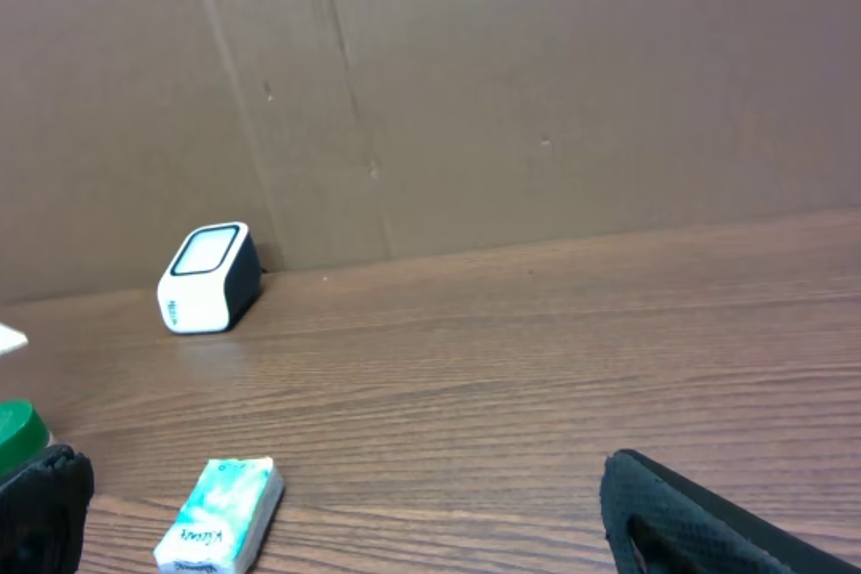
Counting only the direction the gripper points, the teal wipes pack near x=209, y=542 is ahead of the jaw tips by 5.1 inches.
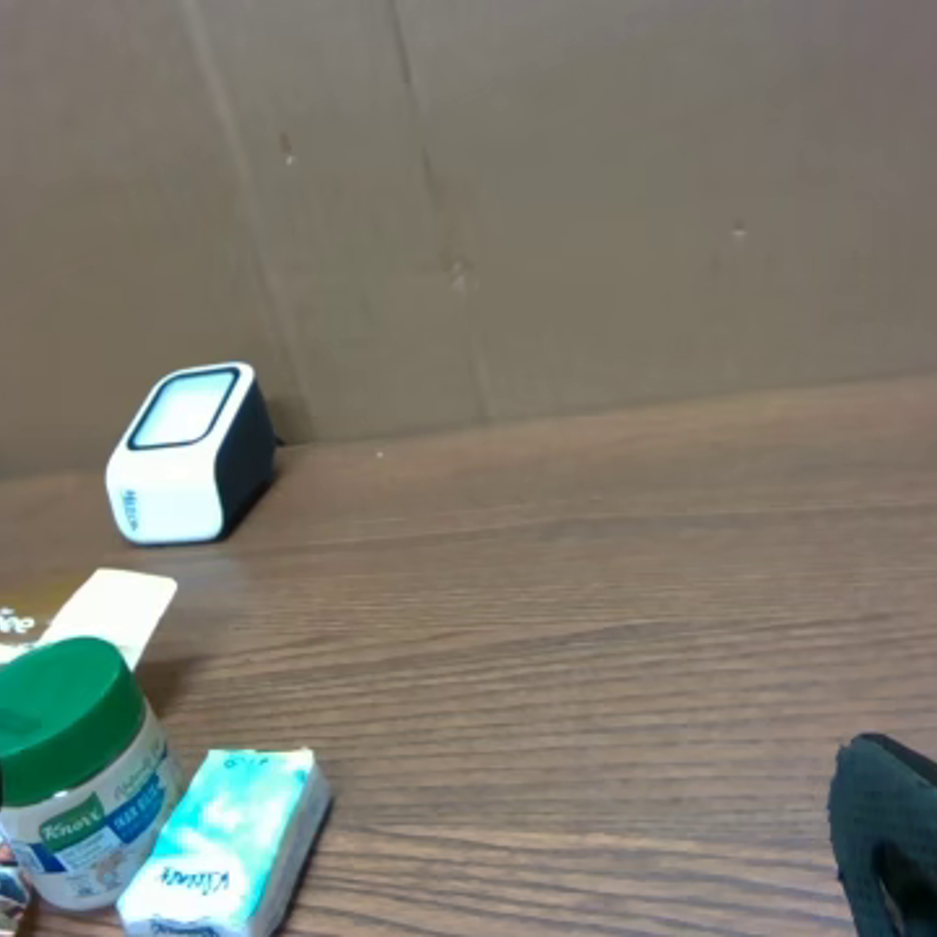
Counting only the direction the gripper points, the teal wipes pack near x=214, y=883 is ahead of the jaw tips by 5.1 inches.
